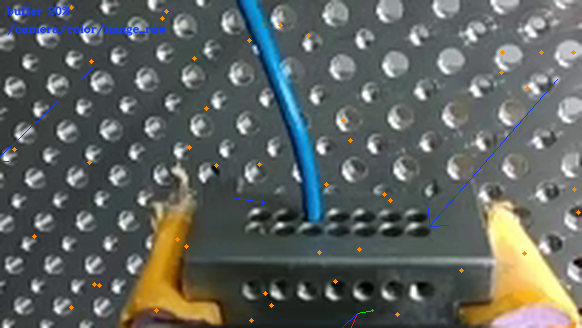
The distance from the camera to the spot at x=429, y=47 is 300 millimeters.
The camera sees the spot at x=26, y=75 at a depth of 354 millimeters.
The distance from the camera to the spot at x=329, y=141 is 327 millimeters.
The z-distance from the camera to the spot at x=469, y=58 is 298 millimeters.
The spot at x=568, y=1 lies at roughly 283 millimeters from the camera.
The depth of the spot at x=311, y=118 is 323 millimeters.
